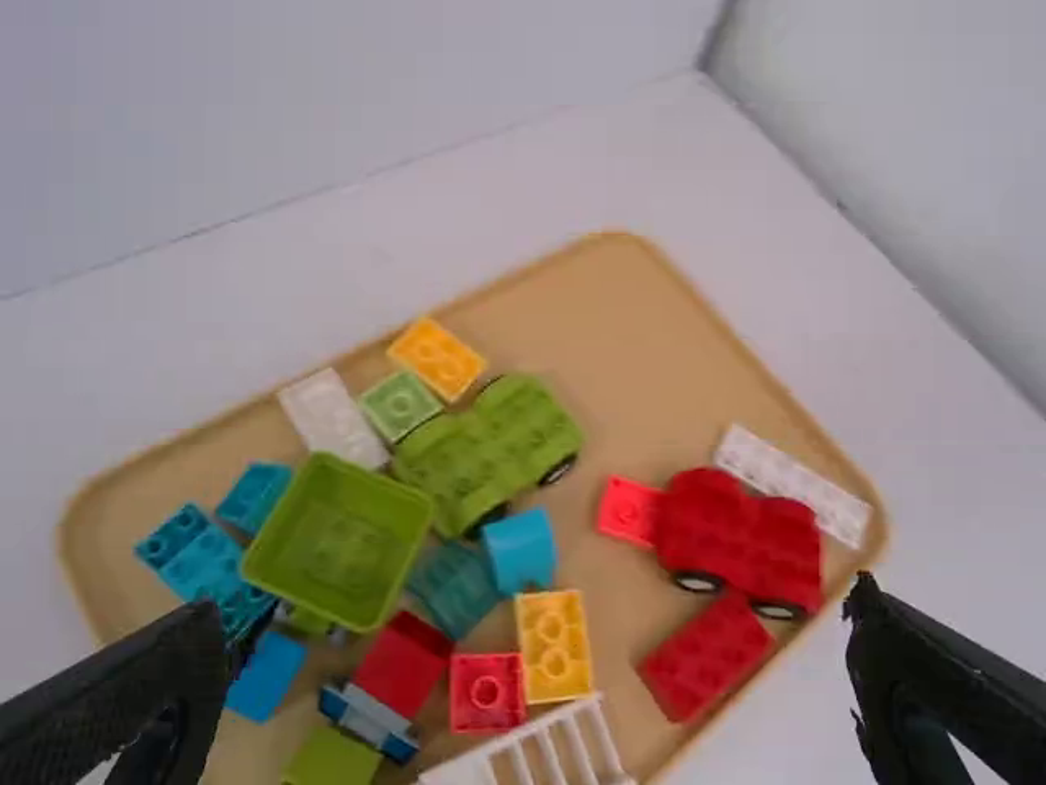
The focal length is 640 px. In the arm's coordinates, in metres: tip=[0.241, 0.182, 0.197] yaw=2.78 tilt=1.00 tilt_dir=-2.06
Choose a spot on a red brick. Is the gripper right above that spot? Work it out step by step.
Red brick: pixel (486, 692)
Spot straight below the gripper: (442, 726)
Error right in the picture ≈ 0.018 m
Error up in the picture ≈ 0.012 m
Picture right, in the arm's axes = (cos(yaw), sin(yaw)) = (cos(2.78), sin(2.78)) = (-0.935, 0.354)
Picture up, in the arm's axes = (-sin(yaw), cos(yaw)) = (-0.354, -0.935)
Move = error right · picture right + error up · picture up = 0.018 · (-0.935, 0.354) + 0.012 · (-0.354, -0.935) = (-0.021, -0.005) m
Target = tip + move = (0.241, 0.182) + (-0.021, -0.005) = (0.220, 0.177) m
Length of the move = √((-0.021)² + (-0.005)²) = 0.022 m
Lined up (within 0.02 m)? 0.022 ≥ 0.02, so no
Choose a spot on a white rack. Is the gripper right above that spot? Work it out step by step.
White rack: pixel (530, 756)
Spot straight below the gripper: (442, 726)
Error right in the picture ≈ 0.039 m
Error up in the picture ≈ -0.013 m
Picture right, in the arm's axes = (cos(yaw), sin(yaw)) = (cos(2.78), sin(2.78)) = (-0.935, 0.354)
Picture up, in the arm's axes = (-sin(yaw), cos(yaw)) = (-0.354, -0.935)
Move = error right · picture right + error up · picture up = 0.039 · (-0.935, 0.354) + (-0.013) · (-0.354, -0.935) = (-0.032, 0.026) m
Target = tip + move = (0.241, 0.182) + (-0.032, 0.026) = (0.209, 0.208) m
Length of the move = √((-0.032)² + 0.026²) = 0.041 m
Lined up (within 0.02 m)? 0.041 ≥ 0.02, so no
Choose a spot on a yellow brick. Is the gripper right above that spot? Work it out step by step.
Yellow brick: pixel (554, 646)
Spot straight below the gripper: (442, 726)
Error right in the picture ≈ 0.049 m
Error up in the picture ≈ 0.032 m
Picture right, in the arm's axes = (cos(yaw), sin(yaw)) = (cos(2.78), sin(2.78)) = (-0.935, 0.354)
Picture up, in the arm's axes = (-sin(yaw), cos(yaw)) = (-0.354, -0.935)
Move = error right · picture right + error up · picture up = 0.049 · (-0.935, 0.354) + 0.032 · (-0.354, -0.935) = (-0.057, -0.013) m
Target = tip + move = (0.241, 0.182) + (-0.057, -0.013) = (0.184, 0.169) m
Length of the move = √((-0.057)² + (-0.013)²) = 0.058 m
Lined up (within 0.02 m)? 0.058 ≥ 0.02, so no
